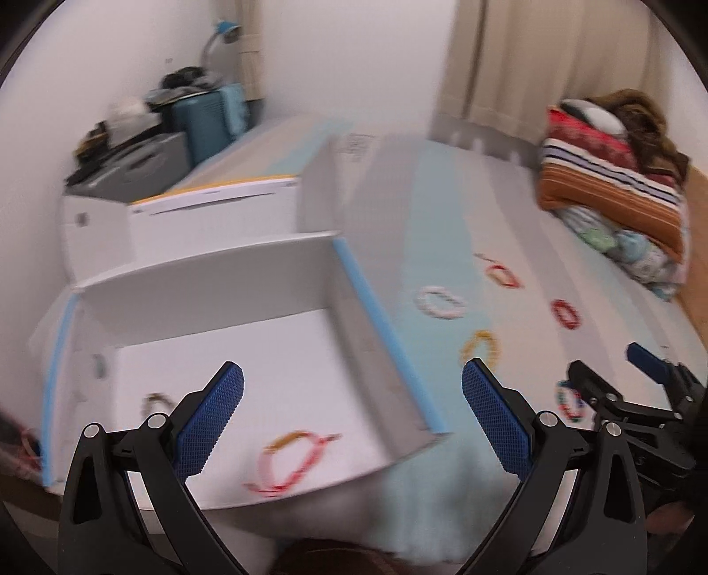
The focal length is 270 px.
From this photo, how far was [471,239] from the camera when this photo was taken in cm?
56.1

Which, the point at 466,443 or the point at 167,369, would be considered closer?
the point at 466,443

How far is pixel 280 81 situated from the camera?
3.169ft

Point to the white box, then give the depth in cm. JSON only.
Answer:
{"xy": [213, 282], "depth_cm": 27.7}

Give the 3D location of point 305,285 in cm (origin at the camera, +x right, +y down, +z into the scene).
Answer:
(-5.7, -0.7, 33.1)

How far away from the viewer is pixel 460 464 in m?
0.235

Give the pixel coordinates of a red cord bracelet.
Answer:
(294, 459)

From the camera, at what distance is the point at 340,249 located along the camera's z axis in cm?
28.5

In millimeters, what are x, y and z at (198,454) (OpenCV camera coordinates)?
(-48, 52, 65)

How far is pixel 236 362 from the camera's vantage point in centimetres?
29.9

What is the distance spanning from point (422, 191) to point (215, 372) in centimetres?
67.9

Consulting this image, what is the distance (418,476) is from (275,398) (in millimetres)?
176

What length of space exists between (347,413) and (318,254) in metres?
0.179

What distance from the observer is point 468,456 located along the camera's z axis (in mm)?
242

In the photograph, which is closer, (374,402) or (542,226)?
(374,402)

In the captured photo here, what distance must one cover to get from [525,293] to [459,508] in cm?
39.6

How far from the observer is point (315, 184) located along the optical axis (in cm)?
37.1

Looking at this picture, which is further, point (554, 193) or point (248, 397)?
point (554, 193)

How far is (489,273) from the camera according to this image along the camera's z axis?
0.474m
